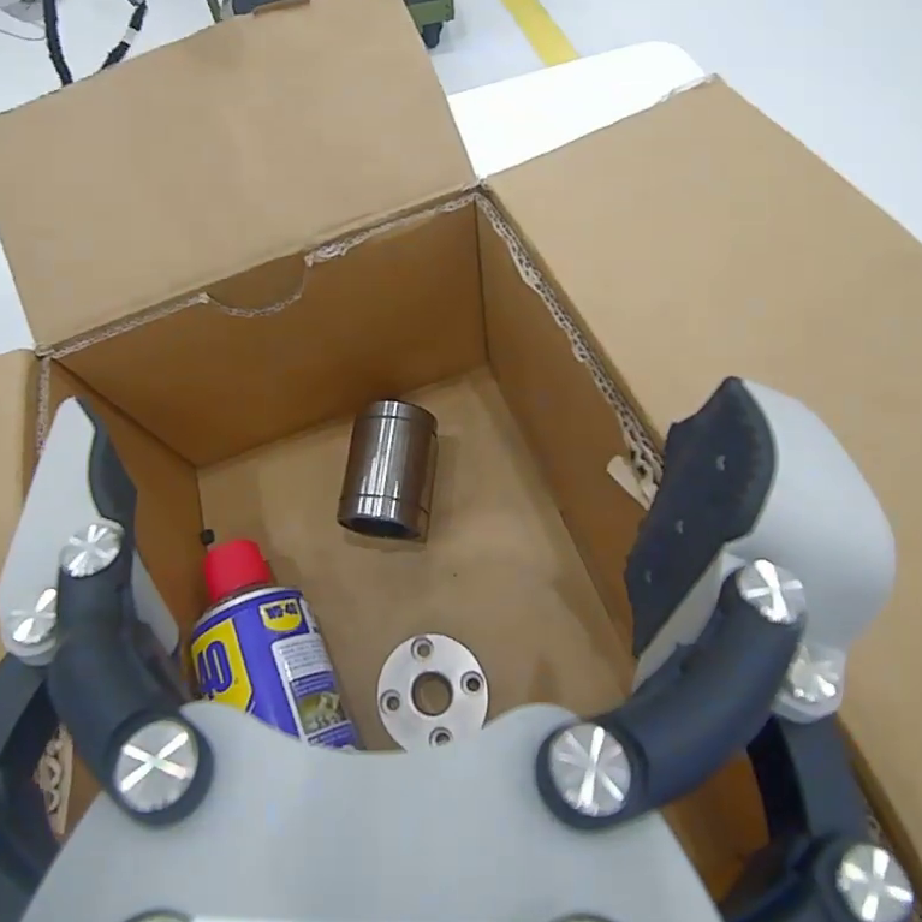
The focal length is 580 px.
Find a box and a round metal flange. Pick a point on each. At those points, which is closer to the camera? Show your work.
Box: pixel (251, 233), depth ≈ 27.2 cm
Round metal flange: pixel (433, 660), depth ≈ 30.8 cm
Depths: 27.2 < 30.8
Closer: box
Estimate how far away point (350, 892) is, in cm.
5.0
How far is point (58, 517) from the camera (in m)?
0.087
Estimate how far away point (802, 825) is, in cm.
6.4
